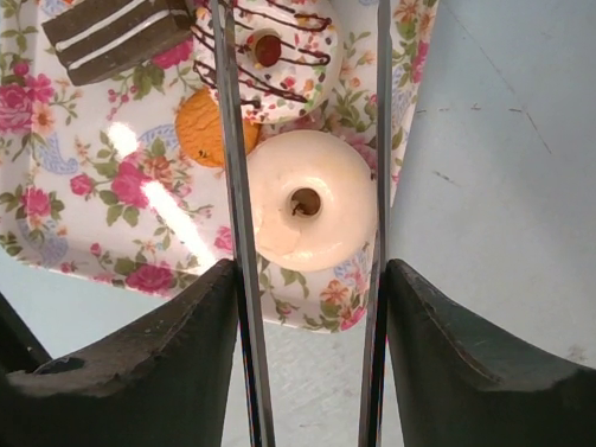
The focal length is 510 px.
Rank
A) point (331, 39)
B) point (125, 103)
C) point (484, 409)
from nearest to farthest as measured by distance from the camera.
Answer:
point (484, 409) → point (331, 39) → point (125, 103)

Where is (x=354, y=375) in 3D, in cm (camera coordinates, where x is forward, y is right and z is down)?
(29.7, 3.3, 8.7)

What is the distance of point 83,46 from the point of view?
242mm

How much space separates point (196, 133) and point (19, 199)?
0.12 metres

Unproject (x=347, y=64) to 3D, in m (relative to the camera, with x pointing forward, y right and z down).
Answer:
(0.250, 0.025, -0.079)

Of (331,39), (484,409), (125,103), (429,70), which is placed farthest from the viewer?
(125,103)

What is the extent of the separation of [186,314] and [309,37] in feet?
0.51

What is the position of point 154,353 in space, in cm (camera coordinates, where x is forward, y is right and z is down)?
(8.2, -2.3, 2.1)

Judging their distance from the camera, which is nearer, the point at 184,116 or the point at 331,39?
the point at 331,39

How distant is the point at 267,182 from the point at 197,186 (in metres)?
0.06

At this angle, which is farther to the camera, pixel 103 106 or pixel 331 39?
pixel 103 106

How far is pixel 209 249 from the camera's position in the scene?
0.29 meters

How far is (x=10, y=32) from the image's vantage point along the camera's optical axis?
261mm

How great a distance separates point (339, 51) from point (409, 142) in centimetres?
6.1

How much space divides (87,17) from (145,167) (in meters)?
0.08

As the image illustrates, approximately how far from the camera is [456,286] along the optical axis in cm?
27.4

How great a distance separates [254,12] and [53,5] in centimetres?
12.0

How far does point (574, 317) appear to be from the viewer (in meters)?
0.27

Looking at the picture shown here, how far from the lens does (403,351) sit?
115 mm

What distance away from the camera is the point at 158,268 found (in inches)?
11.58

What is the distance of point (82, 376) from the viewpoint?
69 millimetres

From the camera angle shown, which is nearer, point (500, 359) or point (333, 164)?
point (500, 359)

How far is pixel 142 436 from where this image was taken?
69mm
